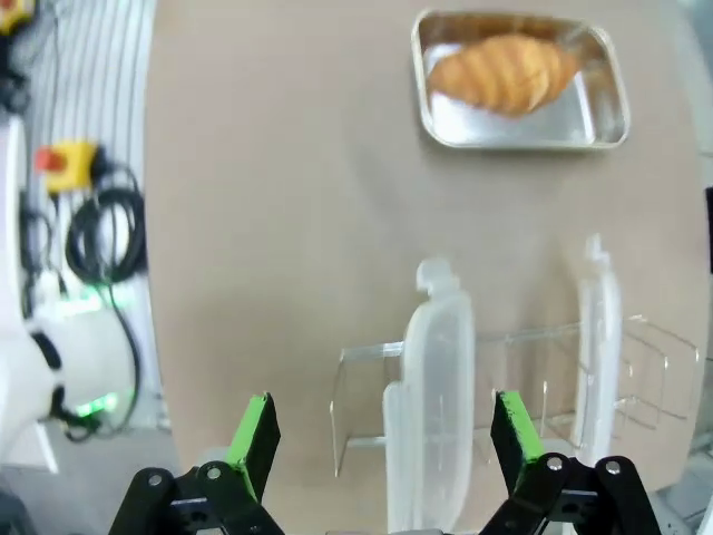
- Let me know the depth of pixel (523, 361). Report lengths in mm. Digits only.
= 343
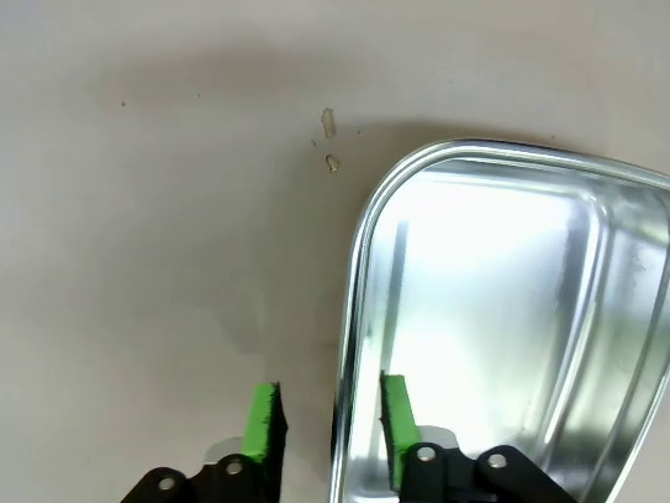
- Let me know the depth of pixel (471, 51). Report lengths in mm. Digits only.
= 148
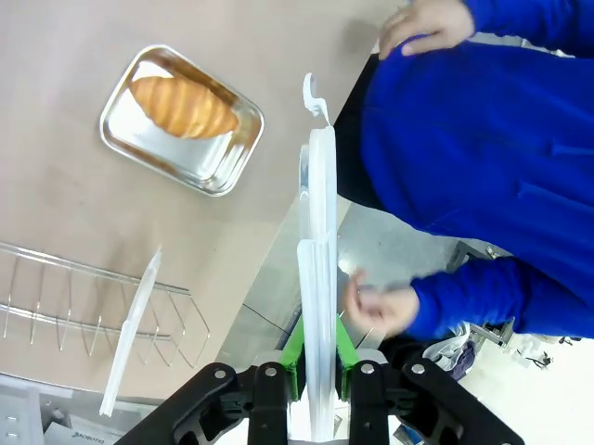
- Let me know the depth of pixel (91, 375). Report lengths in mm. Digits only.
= 423
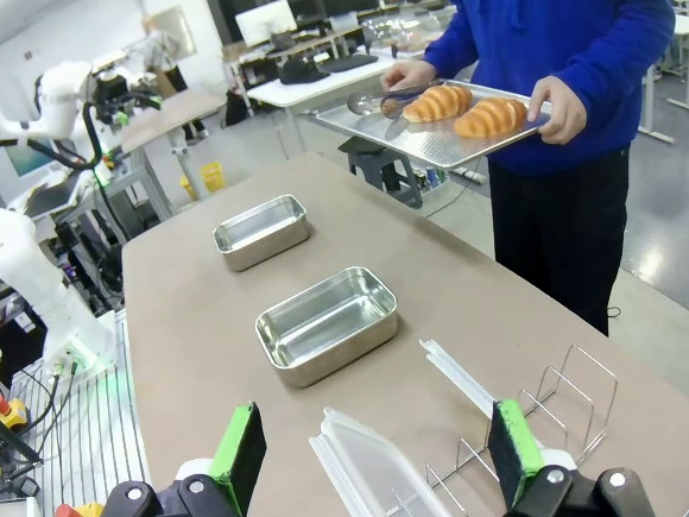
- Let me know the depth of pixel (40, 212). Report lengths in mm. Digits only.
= 2062
